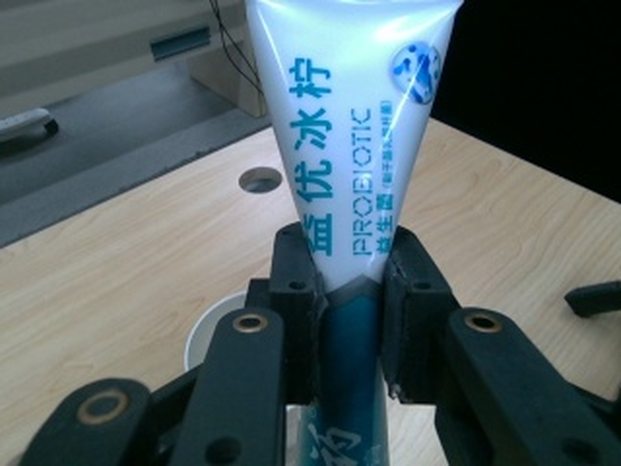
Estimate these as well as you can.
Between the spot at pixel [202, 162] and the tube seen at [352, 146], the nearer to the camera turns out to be the tube seen at [352, 146].
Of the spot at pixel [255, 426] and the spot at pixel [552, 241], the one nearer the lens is the spot at pixel [255, 426].
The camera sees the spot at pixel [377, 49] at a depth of 78 millimeters.
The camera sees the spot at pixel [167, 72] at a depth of 2040 millimeters.
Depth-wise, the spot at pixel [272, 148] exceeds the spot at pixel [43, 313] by 170 millimeters.
